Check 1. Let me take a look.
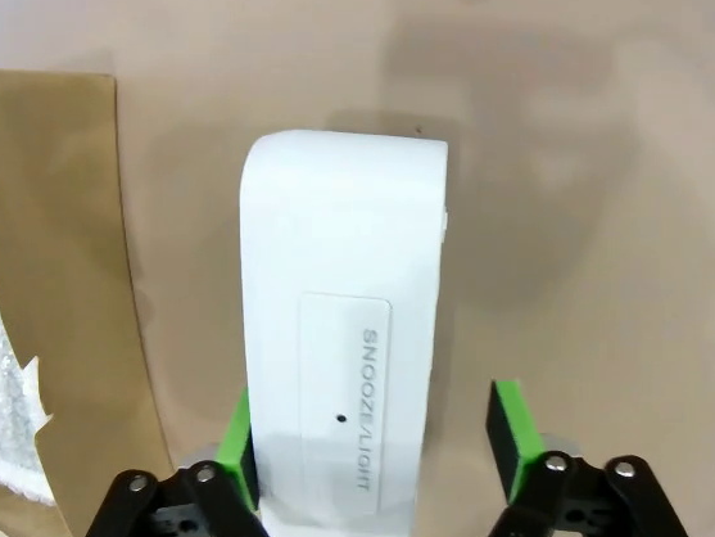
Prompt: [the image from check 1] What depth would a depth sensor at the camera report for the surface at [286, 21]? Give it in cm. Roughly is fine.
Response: 16cm

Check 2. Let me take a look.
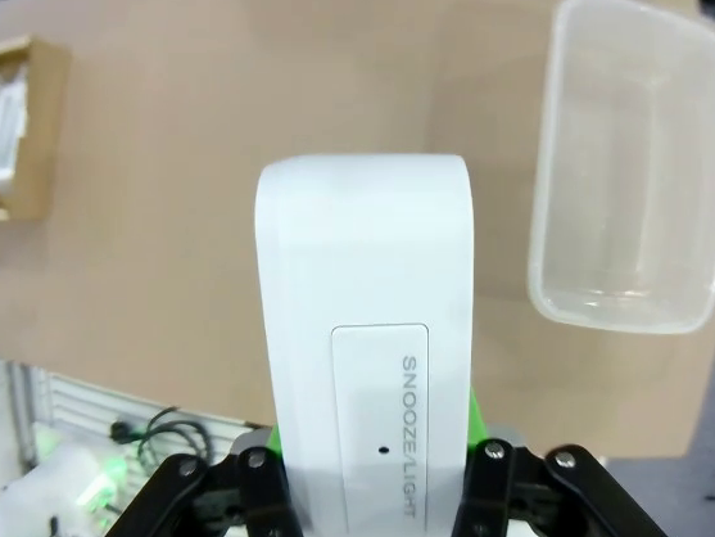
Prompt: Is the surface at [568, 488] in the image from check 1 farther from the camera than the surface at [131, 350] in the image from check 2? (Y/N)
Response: N

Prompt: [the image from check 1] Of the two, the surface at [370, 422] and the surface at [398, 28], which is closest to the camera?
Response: The surface at [370, 422]

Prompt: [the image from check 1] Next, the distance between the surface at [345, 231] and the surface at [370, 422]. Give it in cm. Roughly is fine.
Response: 5cm

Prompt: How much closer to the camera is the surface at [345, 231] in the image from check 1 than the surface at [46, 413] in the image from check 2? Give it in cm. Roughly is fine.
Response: 65cm

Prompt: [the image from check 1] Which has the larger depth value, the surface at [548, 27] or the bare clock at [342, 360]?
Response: The surface at [548, 27]

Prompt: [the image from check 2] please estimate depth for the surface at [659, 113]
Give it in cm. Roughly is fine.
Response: 46cm

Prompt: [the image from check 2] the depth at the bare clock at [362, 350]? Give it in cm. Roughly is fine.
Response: 9cm

